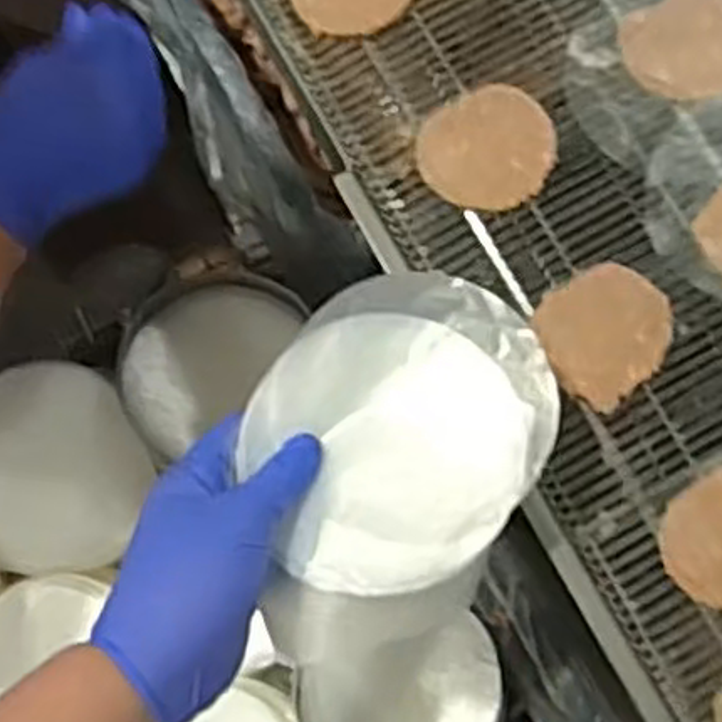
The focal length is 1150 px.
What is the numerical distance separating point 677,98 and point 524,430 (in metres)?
0.231

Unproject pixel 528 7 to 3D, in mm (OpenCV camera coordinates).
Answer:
(93, -196, 634)

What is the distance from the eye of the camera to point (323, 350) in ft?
1.689

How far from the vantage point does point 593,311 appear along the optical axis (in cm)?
59.5

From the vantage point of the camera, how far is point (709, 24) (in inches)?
24.51

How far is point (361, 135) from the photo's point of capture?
0.629 metres

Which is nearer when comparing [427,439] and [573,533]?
[427,439]

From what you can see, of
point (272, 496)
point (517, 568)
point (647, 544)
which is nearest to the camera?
point (272, 496)

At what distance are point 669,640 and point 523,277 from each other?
0.199 m

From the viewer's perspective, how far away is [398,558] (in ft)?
1.578

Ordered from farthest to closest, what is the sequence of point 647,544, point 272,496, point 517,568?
1. point 517,568
2. point 647,544
3. point 272,496

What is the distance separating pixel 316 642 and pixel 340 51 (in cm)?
32.7

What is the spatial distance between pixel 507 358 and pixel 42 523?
17.30 inches

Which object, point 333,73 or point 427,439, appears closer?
point 427,439

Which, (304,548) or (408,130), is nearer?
(304,548)

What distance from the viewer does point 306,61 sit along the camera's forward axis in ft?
2.075

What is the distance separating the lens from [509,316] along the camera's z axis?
0.511 meters

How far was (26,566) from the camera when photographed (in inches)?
31.92

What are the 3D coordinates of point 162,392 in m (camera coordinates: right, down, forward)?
(-0.137, 0.021, 0.789)

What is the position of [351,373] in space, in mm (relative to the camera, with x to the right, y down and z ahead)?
(-4, 6, 514)

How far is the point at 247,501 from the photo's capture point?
0.473 metres

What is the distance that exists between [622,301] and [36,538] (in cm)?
45.6

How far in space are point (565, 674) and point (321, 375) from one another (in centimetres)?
31.5
